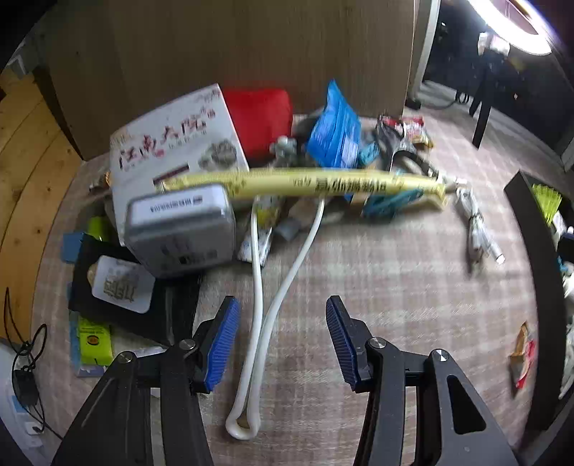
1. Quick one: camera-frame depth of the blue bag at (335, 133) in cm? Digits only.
17.4
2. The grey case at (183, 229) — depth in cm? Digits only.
11.5
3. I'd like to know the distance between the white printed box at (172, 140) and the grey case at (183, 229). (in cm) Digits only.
9.2
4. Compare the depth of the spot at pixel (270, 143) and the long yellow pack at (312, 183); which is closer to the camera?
long yellow pack at (312, 183)
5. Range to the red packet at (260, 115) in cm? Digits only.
19.6
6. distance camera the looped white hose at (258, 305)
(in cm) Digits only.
13.4
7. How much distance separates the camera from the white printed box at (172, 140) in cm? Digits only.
15.1
